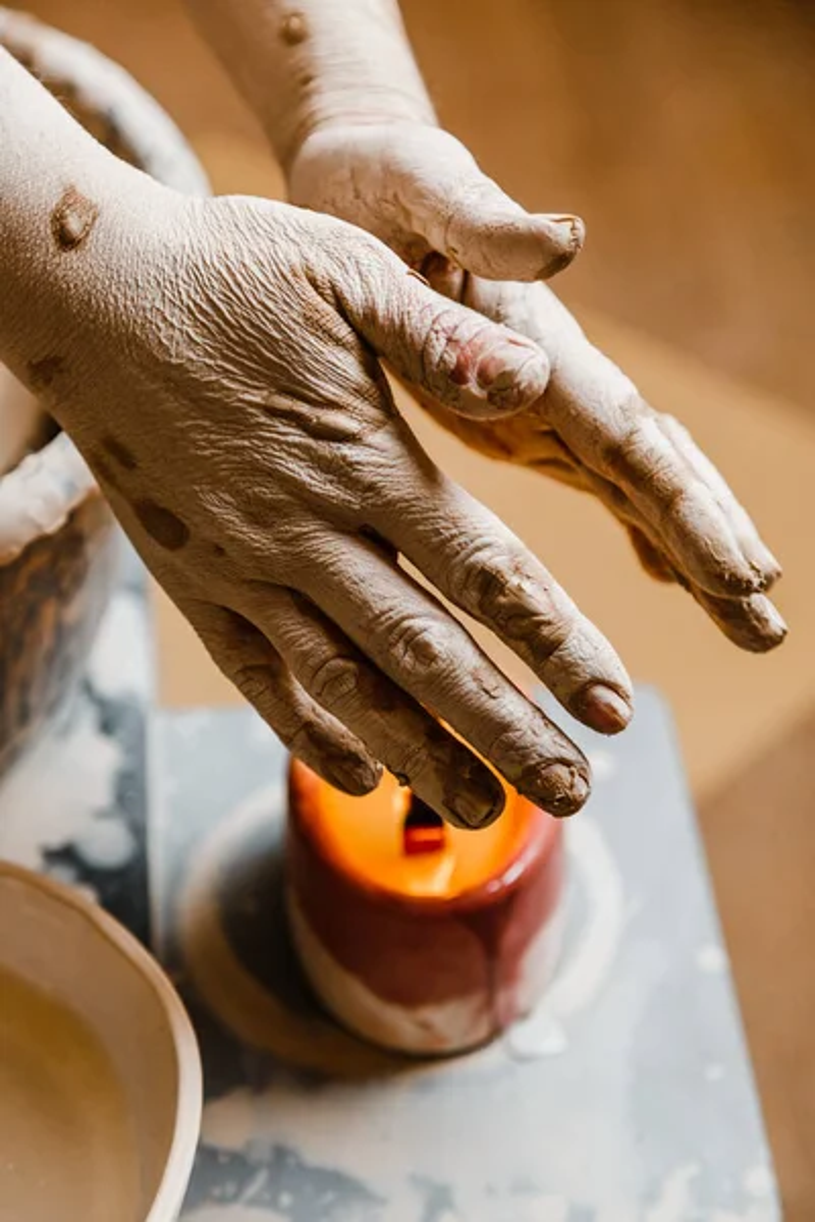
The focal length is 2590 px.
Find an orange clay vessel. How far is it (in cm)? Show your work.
Position in the image: (420, 913)
Edge pixels: (288, 838), (545, 984)
Apparent size = sqrt((545 - 288)**2 + (984 - 838)**2) = 296 px
Physical size ~ 8.5 cm
Distance = focal length * physical size / apparent size = 2590 * 8.5 / 296 = 74.4 cm
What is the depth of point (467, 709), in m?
0.62
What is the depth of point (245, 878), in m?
0.81
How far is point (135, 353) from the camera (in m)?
0.63
